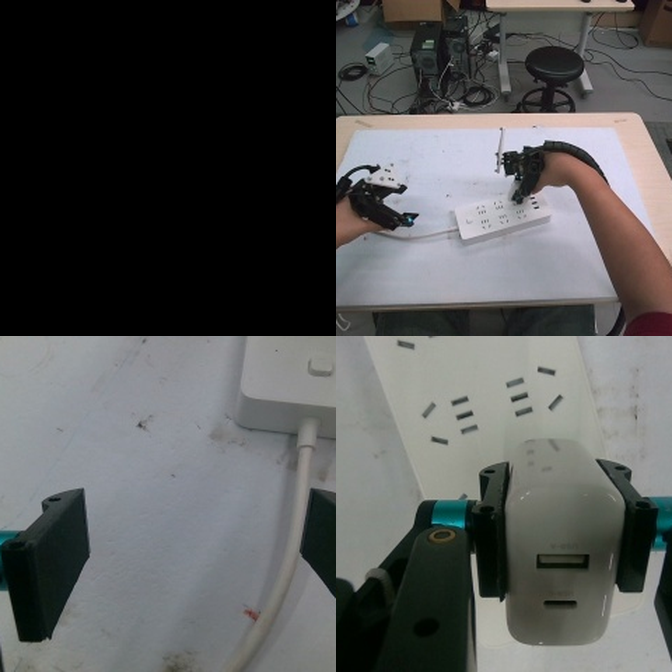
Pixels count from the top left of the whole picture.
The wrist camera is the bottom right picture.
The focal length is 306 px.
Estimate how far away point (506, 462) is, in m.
0.12
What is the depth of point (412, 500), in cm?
16.9
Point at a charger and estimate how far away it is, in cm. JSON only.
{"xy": [563, 546], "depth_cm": 8.4}
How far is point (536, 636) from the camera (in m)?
0.10
